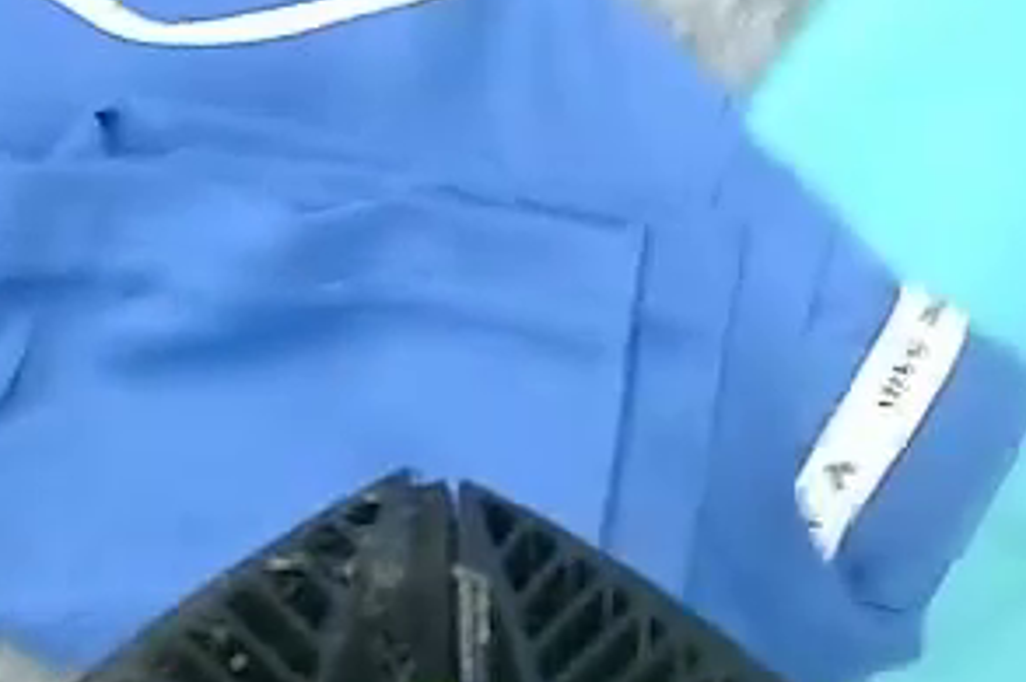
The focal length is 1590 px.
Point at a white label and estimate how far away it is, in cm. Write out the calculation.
Pixel: (884, 417)
Opposite edges: (812, 537), (942, 301)
Apparent size = √((942 − 812)² + (537 − 301)²) = 269 px
Actual size ≈ 4.0 cm
Distance from the camera = focal length × actual size ÷ apparent size = 1590 × 4.0 ÷ 269 = 23.6 cm
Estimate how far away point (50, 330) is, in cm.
22.3
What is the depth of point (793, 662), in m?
0.24
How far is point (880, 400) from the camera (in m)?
0.23
